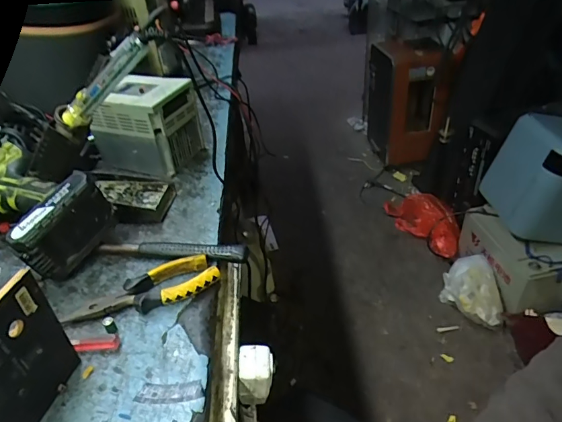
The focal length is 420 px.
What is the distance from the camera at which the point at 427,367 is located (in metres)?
1.240

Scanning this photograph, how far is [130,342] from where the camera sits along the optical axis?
15.94 inches

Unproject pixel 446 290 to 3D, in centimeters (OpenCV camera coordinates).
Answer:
(54.0, 26.0, 137.0)

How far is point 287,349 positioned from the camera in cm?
130.3

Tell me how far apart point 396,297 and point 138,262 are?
1.132 m

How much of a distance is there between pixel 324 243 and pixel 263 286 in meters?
0.476

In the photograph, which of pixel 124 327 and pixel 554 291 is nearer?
pixel 124 327

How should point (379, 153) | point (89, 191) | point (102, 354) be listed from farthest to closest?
point (379, 153), point (89, 191), point (102, 354)

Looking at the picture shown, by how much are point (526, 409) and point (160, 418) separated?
0.941 feet

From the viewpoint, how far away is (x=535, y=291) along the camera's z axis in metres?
1.249

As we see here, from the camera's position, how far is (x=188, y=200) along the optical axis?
582mm

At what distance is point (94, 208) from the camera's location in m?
0.468

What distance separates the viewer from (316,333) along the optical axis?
1339 millimetres

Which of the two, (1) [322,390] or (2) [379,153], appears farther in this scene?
(2) [379,153]

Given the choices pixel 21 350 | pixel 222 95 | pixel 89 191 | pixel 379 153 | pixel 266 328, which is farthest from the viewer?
pixel 379 153

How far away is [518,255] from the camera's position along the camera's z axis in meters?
1.272

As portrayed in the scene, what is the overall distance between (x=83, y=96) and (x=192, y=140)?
0.206 meters

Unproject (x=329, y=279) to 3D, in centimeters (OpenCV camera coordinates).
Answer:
(17.3, 24.2, 149.2)

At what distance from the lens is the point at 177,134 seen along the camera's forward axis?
0.635 metres

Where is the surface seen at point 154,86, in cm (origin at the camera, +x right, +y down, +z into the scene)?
(-19.1, -18.8, 63.4)

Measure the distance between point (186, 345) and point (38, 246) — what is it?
184mm

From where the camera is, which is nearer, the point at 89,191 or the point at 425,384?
the point at 89,191

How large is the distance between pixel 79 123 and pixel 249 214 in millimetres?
1164
